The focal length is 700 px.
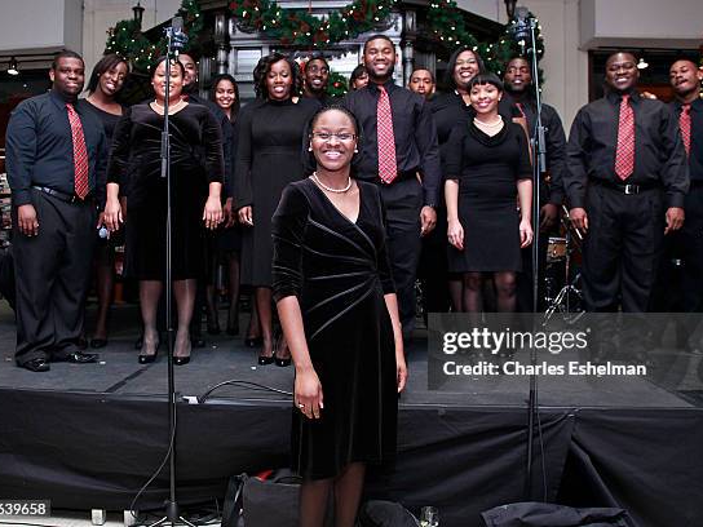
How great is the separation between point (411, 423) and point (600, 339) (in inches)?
61.5

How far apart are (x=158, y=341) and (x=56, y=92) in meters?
1.39

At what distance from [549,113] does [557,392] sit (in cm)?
204

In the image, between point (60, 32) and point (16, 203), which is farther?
point (60, 32)

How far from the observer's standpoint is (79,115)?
145 inches

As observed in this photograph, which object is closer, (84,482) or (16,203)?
(84,482)

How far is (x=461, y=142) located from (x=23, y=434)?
237 centimetres

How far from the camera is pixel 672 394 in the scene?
9.42 feet

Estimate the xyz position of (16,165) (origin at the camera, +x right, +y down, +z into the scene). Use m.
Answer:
(-1.63, -0.47, 3.40)

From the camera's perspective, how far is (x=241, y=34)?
7.48 m

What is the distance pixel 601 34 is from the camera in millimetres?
8672

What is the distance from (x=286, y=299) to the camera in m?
2.05

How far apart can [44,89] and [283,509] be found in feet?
30.9

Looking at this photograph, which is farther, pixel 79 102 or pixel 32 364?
pixel 79 102

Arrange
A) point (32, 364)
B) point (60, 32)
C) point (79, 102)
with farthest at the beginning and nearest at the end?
point (60, 32), point (79, 102), point (32, 364)

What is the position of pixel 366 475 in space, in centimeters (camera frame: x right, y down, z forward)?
(5, 77, 251)

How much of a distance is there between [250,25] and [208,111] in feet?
13.0

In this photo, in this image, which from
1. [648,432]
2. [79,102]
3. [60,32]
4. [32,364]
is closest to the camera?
[648,432]

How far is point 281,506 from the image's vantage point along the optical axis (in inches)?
94.7

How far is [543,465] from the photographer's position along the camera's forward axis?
268 centimetres

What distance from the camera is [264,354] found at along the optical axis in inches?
137

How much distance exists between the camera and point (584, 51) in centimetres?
917

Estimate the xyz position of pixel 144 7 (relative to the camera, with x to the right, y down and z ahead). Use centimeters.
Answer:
(-279, -346, 940)
